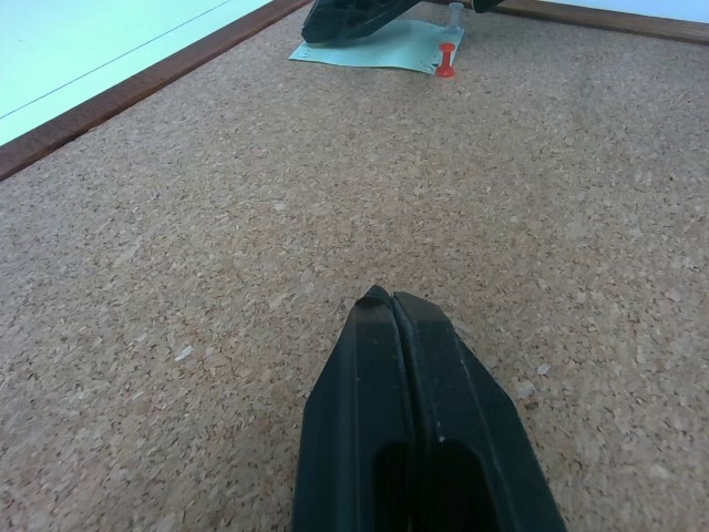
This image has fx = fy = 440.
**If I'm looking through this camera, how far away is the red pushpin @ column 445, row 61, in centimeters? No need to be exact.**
~18 centimeters.

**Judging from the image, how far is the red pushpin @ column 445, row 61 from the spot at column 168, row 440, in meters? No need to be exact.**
~0.17 meters.

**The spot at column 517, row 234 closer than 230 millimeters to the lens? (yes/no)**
Yes.

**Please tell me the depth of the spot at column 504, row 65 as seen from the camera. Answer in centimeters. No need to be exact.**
~19 centimeters.

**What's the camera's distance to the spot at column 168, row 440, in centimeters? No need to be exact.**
~9 centimeters.

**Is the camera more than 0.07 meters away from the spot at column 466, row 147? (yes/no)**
Yes.

